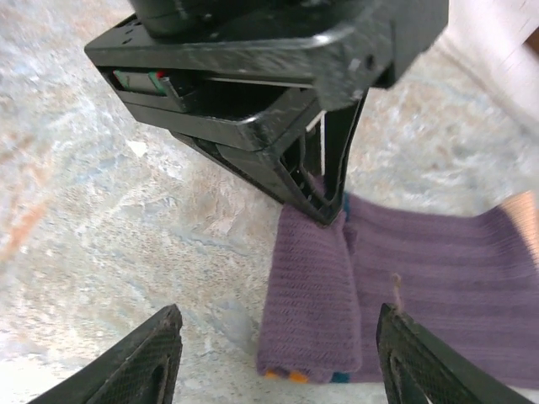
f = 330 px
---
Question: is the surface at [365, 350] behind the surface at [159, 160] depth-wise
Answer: No

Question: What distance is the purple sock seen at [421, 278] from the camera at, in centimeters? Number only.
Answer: 17.7

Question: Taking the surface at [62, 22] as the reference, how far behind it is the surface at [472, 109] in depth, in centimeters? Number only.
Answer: 3.9

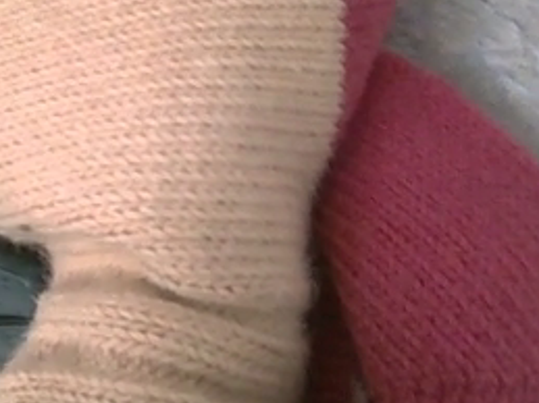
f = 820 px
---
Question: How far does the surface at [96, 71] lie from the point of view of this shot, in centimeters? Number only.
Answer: 8.8

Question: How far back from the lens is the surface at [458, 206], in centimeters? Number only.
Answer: 8.9

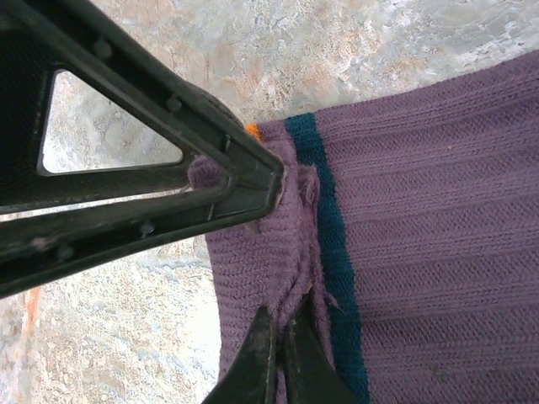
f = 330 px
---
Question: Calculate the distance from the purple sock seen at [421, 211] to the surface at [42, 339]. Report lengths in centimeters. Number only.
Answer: 17.2

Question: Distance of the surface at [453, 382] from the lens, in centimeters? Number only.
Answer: 8.5

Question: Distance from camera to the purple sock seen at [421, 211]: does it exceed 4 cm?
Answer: Yes

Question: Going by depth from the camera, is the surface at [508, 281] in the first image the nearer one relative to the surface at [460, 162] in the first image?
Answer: Yes

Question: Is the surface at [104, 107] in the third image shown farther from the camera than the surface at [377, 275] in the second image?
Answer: Yes

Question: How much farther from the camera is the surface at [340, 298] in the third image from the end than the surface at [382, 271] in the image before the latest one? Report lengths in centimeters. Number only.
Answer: 4.7

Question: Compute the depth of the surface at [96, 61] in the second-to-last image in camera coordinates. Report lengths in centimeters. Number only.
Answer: 8.8

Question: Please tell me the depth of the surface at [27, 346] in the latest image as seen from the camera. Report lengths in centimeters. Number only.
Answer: 15.5

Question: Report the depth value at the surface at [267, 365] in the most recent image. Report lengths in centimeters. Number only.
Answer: 6.4

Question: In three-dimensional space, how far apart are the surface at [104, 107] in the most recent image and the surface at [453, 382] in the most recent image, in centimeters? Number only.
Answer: 18.4

